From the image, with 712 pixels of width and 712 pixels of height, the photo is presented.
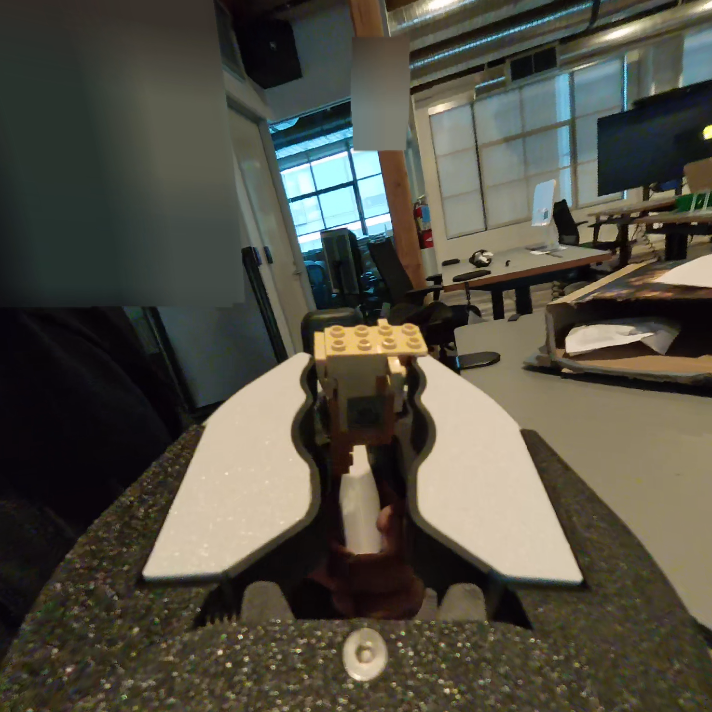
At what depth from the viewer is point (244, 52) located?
3.95 metres

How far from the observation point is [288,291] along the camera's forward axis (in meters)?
4.10

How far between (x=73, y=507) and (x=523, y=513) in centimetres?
23.8

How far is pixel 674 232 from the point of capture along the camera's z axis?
343.1cm

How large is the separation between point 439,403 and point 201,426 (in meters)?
0.06

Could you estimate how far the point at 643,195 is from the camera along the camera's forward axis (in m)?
5.02

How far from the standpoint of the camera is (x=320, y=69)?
4087 mm

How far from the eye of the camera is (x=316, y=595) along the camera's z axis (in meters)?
0.26

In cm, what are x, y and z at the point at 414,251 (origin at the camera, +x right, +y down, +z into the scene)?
(45.3, -77.6, 306.3)

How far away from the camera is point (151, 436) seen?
27.2 cm

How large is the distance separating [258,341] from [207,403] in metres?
0.17

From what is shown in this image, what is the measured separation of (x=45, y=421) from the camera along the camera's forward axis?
0.708 feet

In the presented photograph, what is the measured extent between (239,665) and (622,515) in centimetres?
30.8

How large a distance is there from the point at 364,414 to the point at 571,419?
349 millimetres

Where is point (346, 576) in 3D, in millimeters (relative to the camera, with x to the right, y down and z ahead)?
(-5, 118, 195)

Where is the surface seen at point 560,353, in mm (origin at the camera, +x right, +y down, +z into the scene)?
(306, 2, 576)

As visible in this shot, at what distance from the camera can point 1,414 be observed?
200 millimetres
